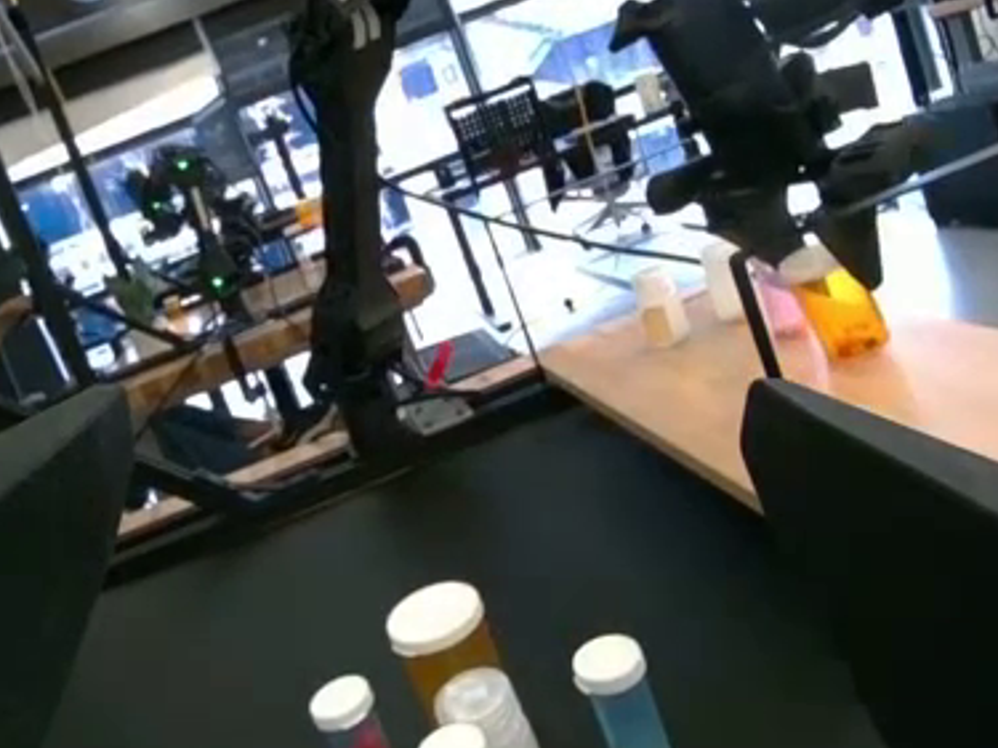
**Is it a move to the right to line the TCP up with the white cap at [608, 664]? Return a boolean.**
True

**Along the direction of approach, how far does the white cap at [608, 664] lie ahead of the tips?**
15 centimeters or so.

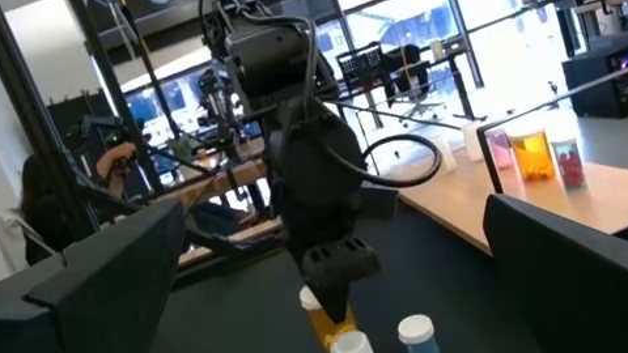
**Is it a move to the right to line the TCP up with the white cap at [415, 326]? Return a boolean.**
True

**Along the direction of approach, how far does the white cap at [415, 326] lie ahead of the tips?**
16 centimeters or so.

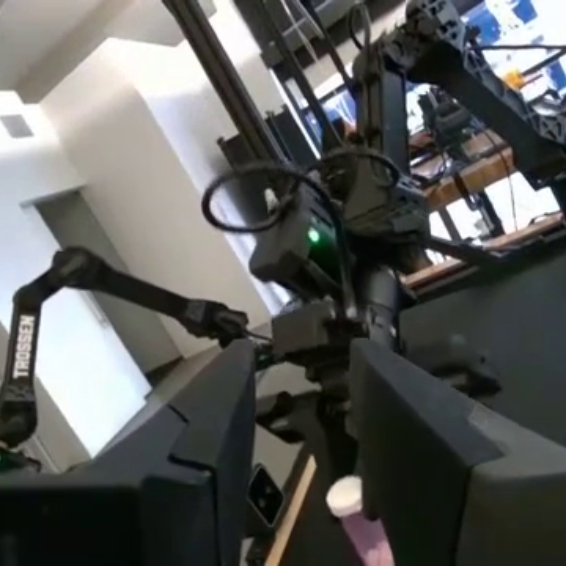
**Is it a move to the right to line the TCP up with the white cap at [346, 489]? Return a boolean.**
True

**Along the direction of approach, how far does the small pink bottle at [363, 529] lie ahead of the tips?**
16 centimeters or so.

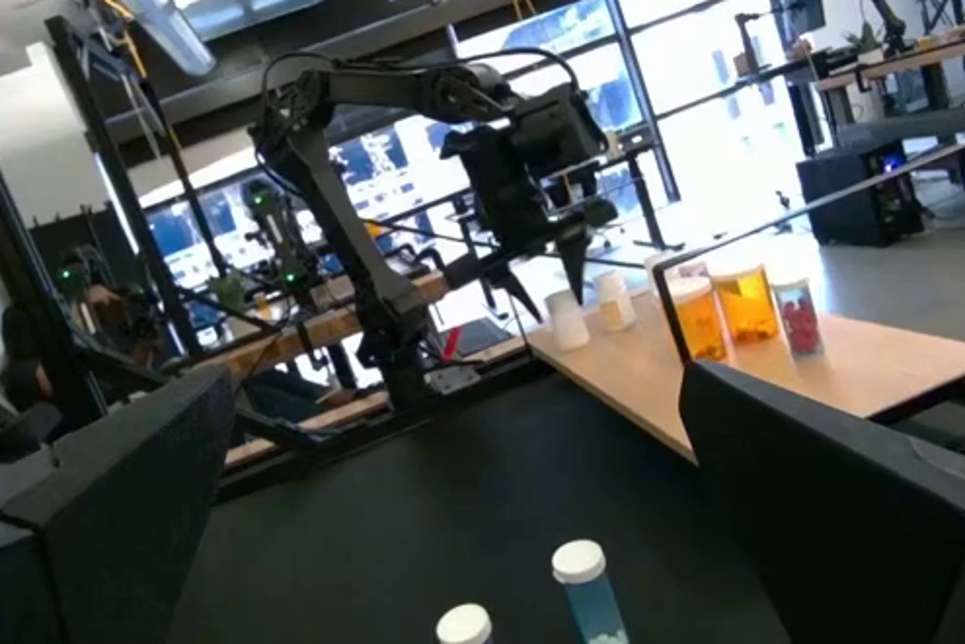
**Is it a move to the right to line the TCP up with the white cap at [578, 557]? Return a boolean.**
True

**Along the direction of approach, how far does the white cap at [578, 557] lie ahead of the tips?**
16 centimeters or so.

